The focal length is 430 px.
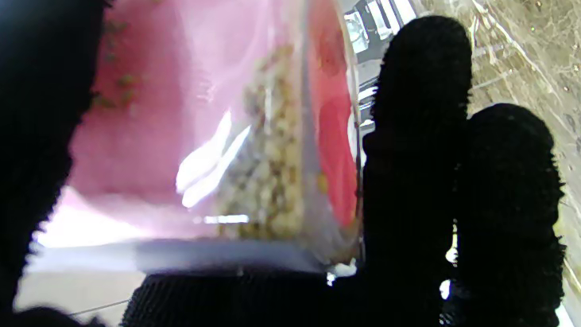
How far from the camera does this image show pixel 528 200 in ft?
0.327

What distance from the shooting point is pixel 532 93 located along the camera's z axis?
355 mm

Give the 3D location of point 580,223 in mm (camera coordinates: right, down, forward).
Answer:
(225, 47, 364)

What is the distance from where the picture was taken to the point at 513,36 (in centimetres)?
34.5

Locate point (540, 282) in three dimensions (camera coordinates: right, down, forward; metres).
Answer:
(0.055, 0.026, 0.103)

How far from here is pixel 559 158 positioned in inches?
13.92

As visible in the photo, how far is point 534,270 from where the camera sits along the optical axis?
0.338 ft

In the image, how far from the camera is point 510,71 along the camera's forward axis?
0.377 meters

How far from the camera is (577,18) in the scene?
0.859 feet

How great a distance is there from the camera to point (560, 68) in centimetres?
30.0

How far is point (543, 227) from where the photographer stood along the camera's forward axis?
102 mm

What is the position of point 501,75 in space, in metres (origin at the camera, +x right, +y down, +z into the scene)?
(0.183, -0.077, 0.398)
